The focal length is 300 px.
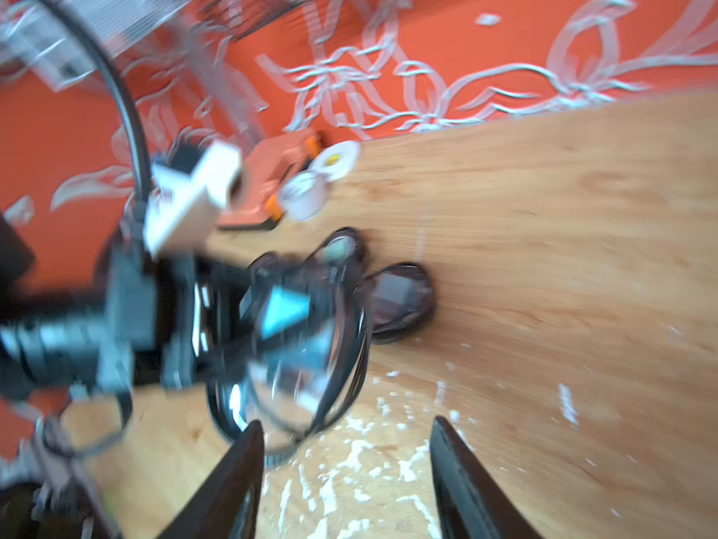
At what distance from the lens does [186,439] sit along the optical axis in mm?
394

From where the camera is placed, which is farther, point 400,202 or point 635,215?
point 400,202

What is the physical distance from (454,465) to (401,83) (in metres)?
0.641

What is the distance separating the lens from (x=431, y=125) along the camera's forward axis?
24.61 inches

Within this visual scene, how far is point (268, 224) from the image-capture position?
1.993 ft

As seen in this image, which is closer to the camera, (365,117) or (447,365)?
(447,365)

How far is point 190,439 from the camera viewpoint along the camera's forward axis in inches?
15.42

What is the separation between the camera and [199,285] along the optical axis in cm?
15.9

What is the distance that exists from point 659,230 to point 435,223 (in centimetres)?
23.1

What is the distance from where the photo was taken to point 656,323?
267 mm

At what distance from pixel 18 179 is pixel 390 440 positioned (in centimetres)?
70.5

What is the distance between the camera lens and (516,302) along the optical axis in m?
0.326

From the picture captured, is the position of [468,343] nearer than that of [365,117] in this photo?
Yes

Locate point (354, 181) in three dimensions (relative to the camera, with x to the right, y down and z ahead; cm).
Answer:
(-1.0, -16.4, 59.9)

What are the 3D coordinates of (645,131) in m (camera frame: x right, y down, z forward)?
(0.359, -0.162, 0.387)

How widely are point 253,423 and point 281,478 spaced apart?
28.1 centimetres

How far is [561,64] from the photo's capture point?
1.541ft

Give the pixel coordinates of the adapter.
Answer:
[286,310]
